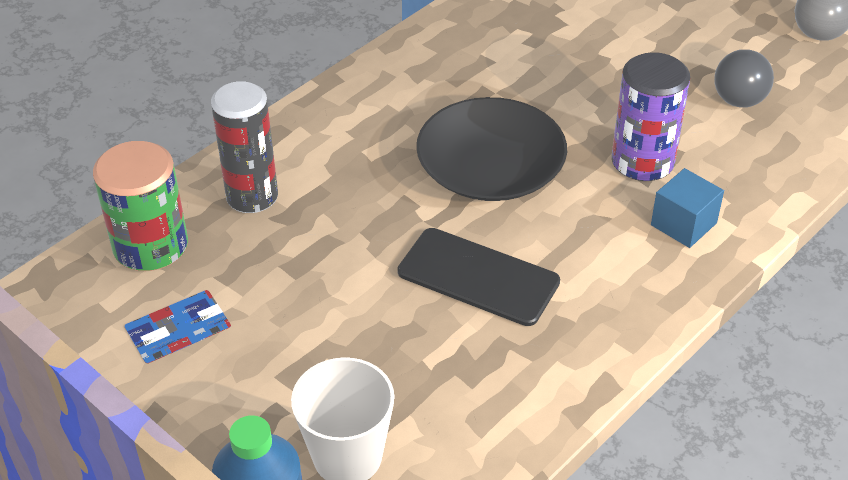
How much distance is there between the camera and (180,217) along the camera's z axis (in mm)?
1259

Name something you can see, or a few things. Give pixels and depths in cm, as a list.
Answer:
- block (687, 207): 126.4 cm
- can (650, 116): 129.0 cm

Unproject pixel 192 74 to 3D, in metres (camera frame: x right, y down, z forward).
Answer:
(-0.520, -0.372, 2.952)

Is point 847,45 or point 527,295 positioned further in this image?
point 847,45

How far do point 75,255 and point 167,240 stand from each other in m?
0.105

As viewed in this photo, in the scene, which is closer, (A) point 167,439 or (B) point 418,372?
(A) point 167,439

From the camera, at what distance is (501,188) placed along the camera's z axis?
1.346 m

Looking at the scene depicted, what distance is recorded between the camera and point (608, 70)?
4.868 feet

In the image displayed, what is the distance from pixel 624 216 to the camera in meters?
1.323

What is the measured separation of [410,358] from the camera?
1198mm

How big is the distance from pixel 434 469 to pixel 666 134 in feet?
1.400

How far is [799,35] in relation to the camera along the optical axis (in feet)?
5.008

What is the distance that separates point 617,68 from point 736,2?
198 mm

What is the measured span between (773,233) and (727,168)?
99 millimetres

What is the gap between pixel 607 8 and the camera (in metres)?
1.565

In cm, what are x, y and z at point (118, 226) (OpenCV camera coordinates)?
(-28.6, -1.3, 122.9)

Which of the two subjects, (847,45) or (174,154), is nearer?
(847,45)

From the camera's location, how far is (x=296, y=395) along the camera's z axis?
3.507 feet
